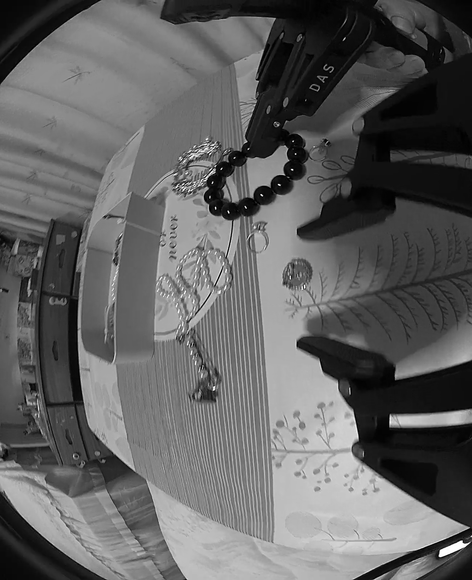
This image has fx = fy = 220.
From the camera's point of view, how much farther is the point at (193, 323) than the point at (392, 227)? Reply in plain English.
74 mm more distance.
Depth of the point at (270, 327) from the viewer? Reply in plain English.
149 mm from the camera.
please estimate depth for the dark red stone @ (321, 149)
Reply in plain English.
About 142 mm.
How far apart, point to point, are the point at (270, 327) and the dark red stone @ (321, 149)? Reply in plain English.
Looks like 141 mm.
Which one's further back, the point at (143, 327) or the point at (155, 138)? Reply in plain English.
Farther: the point at (155, 138)
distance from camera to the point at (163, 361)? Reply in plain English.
It's roughly 203 mm from the lens.
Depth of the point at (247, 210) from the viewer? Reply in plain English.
It's about 161 mm away.
